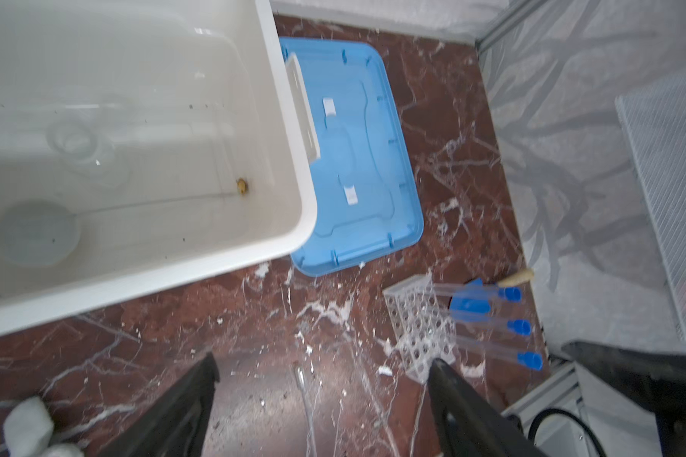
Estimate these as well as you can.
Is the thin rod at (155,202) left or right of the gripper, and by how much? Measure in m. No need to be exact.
left by 0.20 m
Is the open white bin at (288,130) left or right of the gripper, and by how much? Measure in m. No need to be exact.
left by 0.02 m
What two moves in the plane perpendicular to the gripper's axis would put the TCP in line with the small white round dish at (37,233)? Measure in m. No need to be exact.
left by 0.29 m, down by 0.04 m
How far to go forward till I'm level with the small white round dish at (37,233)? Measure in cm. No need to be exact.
about 18 cm
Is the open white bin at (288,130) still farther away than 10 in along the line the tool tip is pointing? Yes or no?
no
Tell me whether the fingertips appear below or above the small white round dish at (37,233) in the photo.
below
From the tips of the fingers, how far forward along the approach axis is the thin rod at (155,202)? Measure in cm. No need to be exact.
about 23 cm
